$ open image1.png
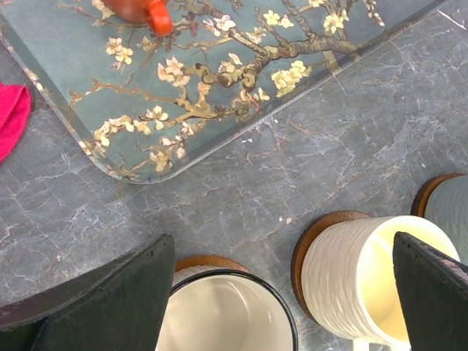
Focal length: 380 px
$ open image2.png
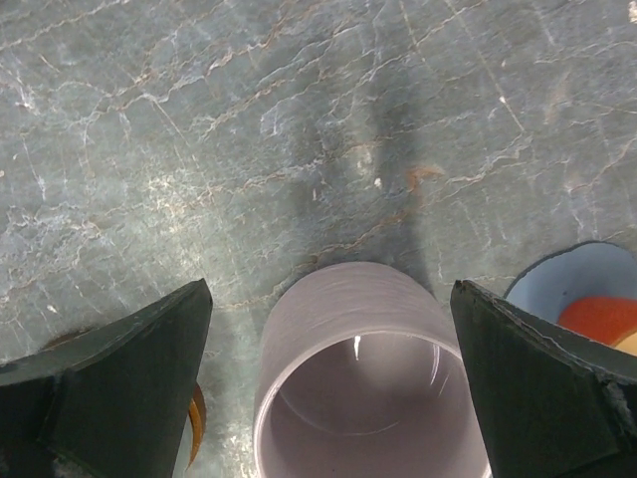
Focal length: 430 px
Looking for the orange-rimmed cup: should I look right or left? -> Right.
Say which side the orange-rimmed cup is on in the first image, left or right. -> Left.
